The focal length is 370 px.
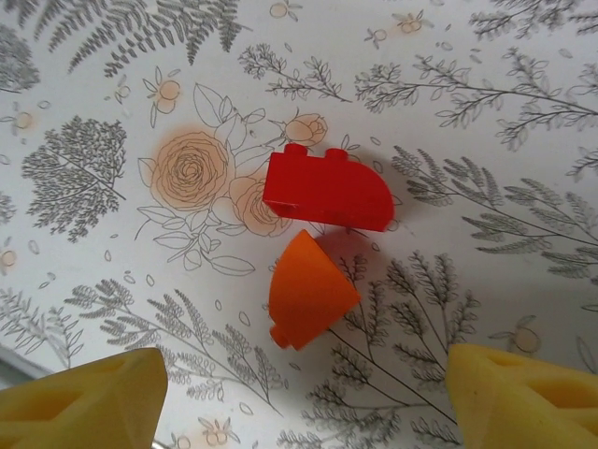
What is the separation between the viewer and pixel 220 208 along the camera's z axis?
0.167 m

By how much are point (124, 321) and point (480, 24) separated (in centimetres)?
21.1

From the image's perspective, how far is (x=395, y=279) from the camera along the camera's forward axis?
0.152m

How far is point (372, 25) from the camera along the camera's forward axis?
172 mm

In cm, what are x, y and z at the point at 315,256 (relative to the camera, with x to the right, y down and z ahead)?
(0.5, 1.1, 12.7)

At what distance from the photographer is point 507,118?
157 millimetres

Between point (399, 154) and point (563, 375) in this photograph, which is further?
point (399, 154)

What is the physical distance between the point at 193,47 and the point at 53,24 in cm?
8.4

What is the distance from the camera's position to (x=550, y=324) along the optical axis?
0.142m

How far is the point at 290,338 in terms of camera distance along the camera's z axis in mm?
124

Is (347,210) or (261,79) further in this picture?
(261,79)

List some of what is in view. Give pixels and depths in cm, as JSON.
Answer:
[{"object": "orange brick", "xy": [311, 291], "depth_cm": 12.5}, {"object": "red brick", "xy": [327, 191], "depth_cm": 13.0}, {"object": "counter", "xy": [486, 112], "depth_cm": 15.9}]

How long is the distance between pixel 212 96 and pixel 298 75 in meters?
0.043

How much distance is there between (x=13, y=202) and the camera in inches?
7.15

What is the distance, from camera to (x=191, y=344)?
0.522ft

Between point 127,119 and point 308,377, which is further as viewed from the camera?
point 127,119

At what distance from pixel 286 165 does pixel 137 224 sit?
0.274ft

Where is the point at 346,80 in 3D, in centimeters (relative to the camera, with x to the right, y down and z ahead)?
(2.1, -6.7, 16.9)
